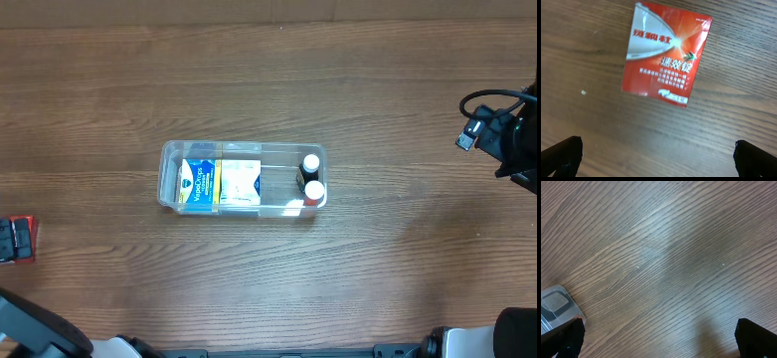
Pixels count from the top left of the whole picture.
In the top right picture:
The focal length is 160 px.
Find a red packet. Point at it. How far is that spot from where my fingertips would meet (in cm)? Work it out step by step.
Where the fingertips would meet: at (655, 145), depth: about 9.5 cm
Red packet: at (667, 54), depth: about 15.1 cm
Forward = object depth - fingertip depth = 15.1 - 9.5 = 5.6 cm
Right of the fingertips: about 1.0 cm
Down from the fingertips: about -6.6 cm
Total distance = sqrt(forward^2 + right^2 + down^2) = sqrt(5.6^2 + 1.0^2 + (-6.6)^2) = 8.7 cm
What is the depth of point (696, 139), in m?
0.20
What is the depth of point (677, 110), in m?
0.20
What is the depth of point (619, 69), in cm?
19.8
